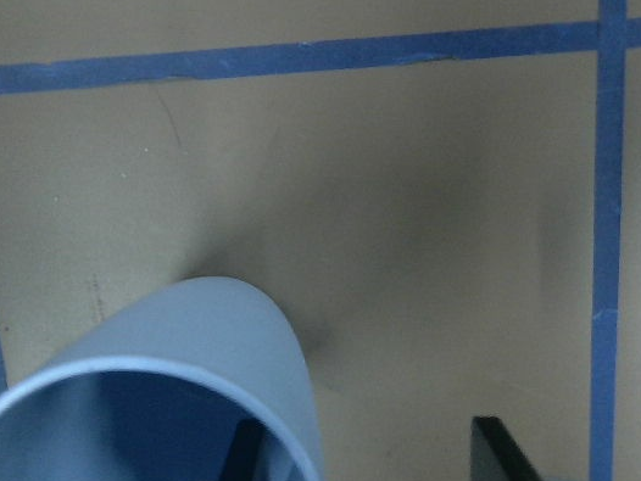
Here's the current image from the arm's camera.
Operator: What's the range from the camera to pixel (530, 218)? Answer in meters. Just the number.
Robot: 0.205
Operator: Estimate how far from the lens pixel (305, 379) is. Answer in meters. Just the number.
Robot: 0.167
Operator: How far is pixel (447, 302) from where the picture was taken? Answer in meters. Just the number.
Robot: 0.212
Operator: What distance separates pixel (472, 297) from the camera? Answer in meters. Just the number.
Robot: 0.212
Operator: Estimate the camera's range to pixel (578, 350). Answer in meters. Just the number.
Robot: 0.216
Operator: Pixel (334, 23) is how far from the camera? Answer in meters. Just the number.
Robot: 0.191
